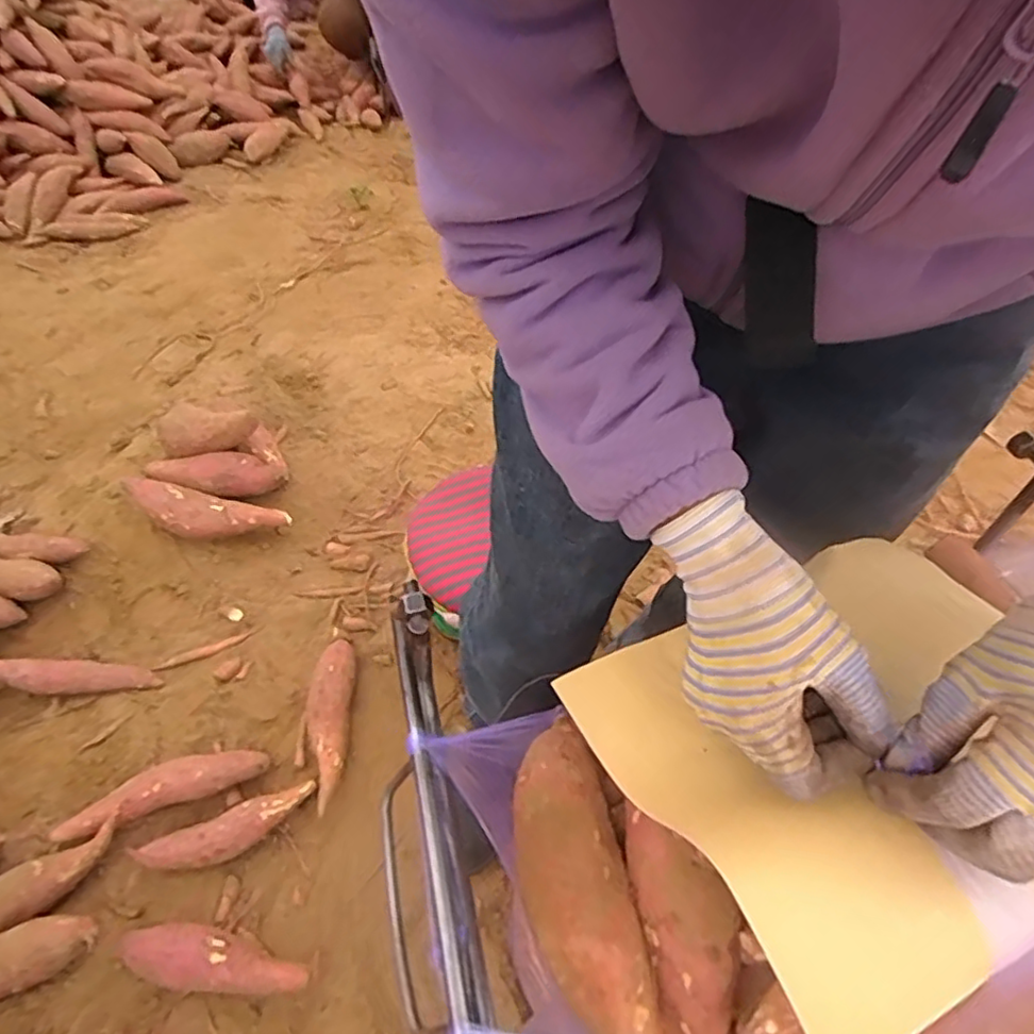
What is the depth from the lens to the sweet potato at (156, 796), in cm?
89.6
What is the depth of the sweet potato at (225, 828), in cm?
86.0
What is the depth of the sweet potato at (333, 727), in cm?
97.4
